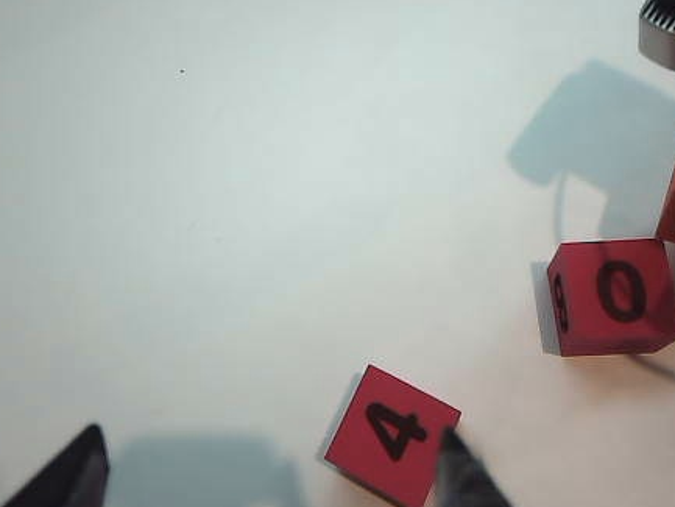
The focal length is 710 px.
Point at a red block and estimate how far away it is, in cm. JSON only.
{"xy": [388, 437], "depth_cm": 34.4}
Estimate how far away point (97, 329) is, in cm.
43.6
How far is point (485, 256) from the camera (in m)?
0.423
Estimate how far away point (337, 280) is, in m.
0.429
